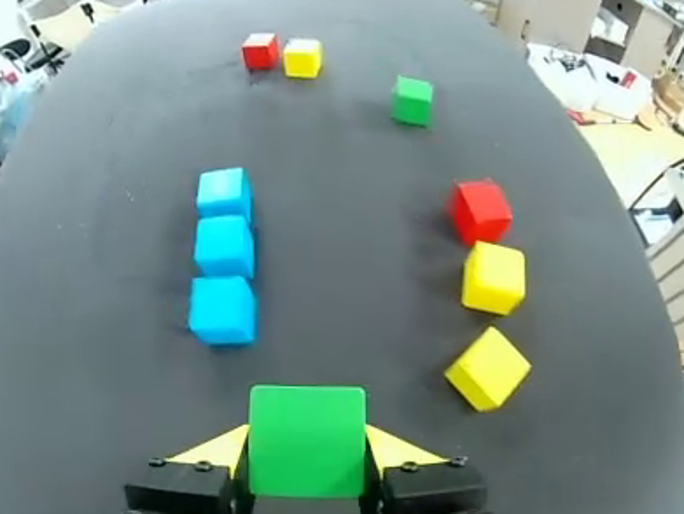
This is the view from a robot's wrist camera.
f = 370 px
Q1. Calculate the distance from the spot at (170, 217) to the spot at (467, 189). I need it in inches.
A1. 8.5

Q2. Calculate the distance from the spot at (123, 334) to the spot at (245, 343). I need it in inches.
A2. 3.5

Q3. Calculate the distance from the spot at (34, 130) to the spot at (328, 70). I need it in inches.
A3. 15.4

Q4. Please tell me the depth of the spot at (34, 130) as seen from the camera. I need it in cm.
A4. 34.2

